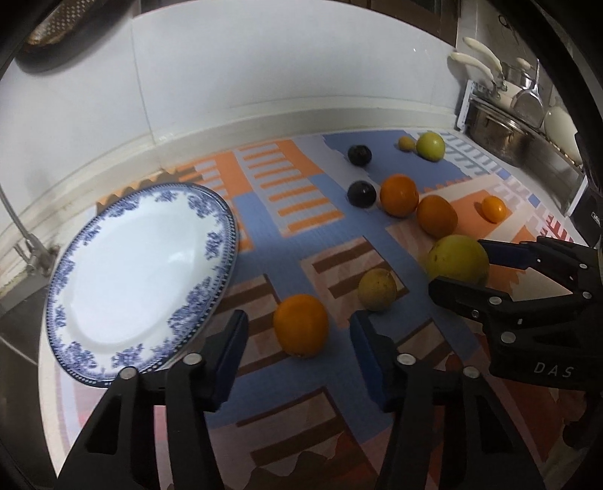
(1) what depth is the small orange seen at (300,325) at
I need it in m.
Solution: Approx. 0.115 m
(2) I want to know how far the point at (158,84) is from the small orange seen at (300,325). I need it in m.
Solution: Approx. 0.332 m
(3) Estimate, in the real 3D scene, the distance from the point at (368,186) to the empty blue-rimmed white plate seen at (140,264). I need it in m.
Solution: Approx. 0.219 m
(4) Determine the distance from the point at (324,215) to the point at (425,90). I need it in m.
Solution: Approx. 0.468 m
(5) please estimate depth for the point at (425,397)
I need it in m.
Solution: Approx. 0.052 m
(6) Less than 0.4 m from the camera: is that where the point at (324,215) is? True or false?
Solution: True
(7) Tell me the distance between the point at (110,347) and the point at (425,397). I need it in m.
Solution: Approx. 0.186 m
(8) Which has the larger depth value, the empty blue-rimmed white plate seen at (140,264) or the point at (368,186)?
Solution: The point at (368,186)
